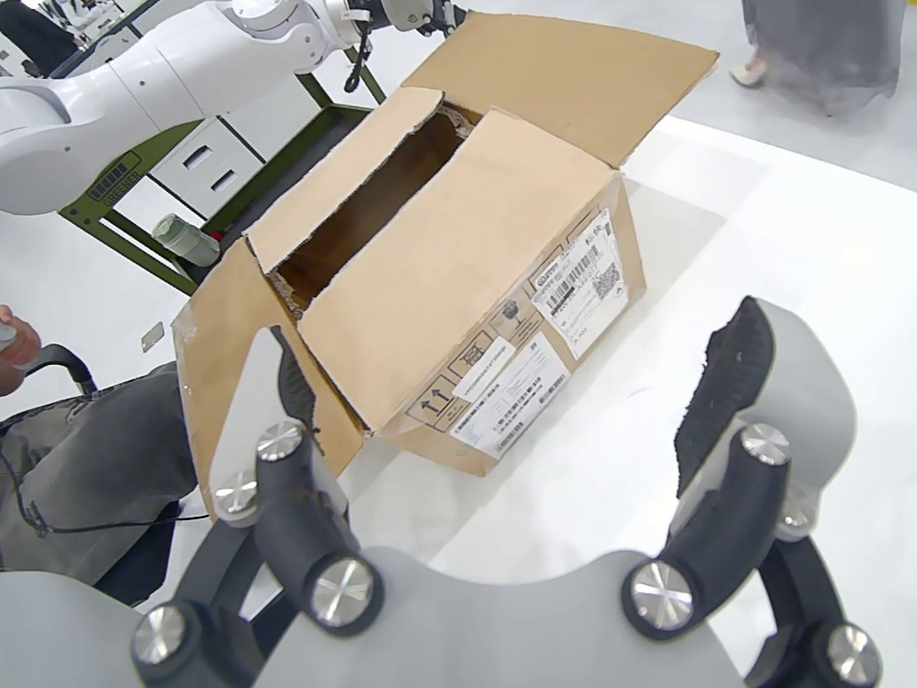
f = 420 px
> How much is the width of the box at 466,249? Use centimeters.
35 cm
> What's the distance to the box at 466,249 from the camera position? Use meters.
0.29 m
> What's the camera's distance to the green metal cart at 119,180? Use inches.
28 in
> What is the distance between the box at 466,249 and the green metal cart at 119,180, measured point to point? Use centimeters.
81 cm
